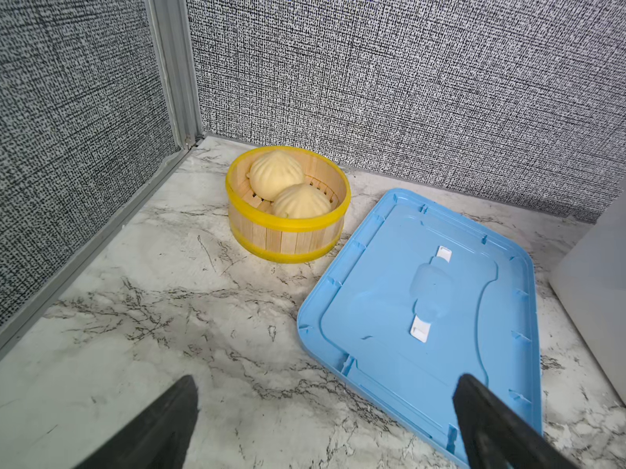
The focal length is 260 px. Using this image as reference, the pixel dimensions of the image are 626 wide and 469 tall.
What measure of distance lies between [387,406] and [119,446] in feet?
0.723

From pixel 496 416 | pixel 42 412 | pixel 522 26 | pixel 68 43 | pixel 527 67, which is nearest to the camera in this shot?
pixel 496 416

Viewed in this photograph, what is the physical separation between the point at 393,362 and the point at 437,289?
0.122 meters

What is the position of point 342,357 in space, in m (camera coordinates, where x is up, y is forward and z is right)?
(-0.115, 0.257, 0.030)

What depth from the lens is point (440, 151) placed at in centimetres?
52.3

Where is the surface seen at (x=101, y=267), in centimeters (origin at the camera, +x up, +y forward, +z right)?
(-3.4, 29.2, -22.7)

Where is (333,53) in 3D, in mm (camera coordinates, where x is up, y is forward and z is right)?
(287, 450, 35)

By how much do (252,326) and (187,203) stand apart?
203 mm

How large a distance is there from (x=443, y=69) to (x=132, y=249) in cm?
53.1

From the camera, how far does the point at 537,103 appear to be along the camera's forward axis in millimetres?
452

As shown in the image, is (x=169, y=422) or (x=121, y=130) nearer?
(x=169, y=422)

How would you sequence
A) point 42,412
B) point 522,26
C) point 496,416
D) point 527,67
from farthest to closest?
point 527,67 → point 522,26 → point 42,412 → point 496,416

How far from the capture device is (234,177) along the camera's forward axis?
1.137ft

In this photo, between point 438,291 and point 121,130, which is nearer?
point 438,291

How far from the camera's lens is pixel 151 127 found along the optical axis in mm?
466

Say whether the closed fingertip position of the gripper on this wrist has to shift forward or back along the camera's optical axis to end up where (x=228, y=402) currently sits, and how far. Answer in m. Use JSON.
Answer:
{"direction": "forward", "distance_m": 0.130}

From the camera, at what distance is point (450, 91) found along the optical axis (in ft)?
1.512

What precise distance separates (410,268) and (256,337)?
0.215m

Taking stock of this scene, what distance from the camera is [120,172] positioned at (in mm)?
415

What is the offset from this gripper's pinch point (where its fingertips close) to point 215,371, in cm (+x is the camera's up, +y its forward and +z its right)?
(-6.3, 14.5, -9.1)

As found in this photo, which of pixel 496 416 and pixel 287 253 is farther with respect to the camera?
pixel 287 253

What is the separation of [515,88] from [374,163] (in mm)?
264

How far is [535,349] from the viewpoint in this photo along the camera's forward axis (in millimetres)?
282

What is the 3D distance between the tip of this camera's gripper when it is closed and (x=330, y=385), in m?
0.170

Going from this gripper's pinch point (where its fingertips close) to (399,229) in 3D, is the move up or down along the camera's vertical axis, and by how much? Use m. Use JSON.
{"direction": "up", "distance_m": 0.060}

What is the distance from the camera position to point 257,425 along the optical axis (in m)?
0.215

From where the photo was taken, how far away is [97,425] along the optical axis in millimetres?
202
